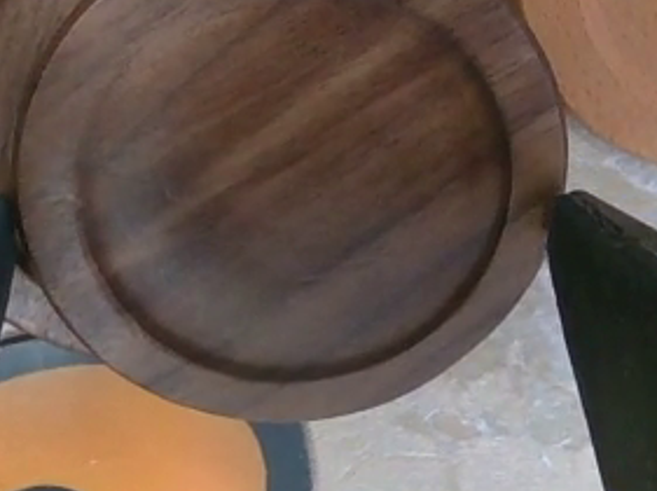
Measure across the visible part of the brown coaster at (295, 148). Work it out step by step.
Actual size ≈ 8.6 cm
Edges: (63, 317), (514, 16)
Size in the image = √((514 − 63)² + (317 − 16)²) = 542 px
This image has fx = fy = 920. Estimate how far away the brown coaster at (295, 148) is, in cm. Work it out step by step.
Depth = focal length × actual size ÷ size in the image = 920 × 8.6 ÷ 542 = 14.6 cm
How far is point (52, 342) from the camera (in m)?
0.162
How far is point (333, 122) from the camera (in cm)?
14.2
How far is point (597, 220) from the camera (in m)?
0.128
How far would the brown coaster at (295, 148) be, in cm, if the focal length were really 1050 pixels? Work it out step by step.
Depth = focal length × actual size ÷ size in the image = 1050 × 8.6 ÷ 542 = 16.7 cm
